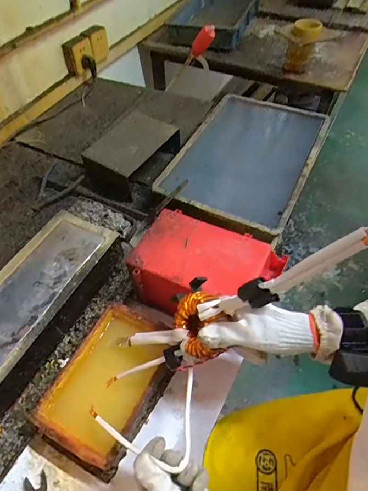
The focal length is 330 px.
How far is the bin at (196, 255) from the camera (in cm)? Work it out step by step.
Opposite edges: (145, 231), (275, 276)
Physical size ≈ 23.8 cm
Apparent size = √((275 − 145)² + (276 − 231)²) = 138 px
Distance = focal length × physical size / apparent size = 330 × 23.8 / 138 = 56.9 cm
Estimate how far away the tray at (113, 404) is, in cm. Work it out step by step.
Opposite edges: (160, 320), (66, 455)
Physical size ≈ 24.8 cm
Apparent size = √((160 − 66)² + (455 − 320)²) = 165 px
Distance = focal length × physical size / apparent size = 330 × 24.8 / 165 = 49.6 cm
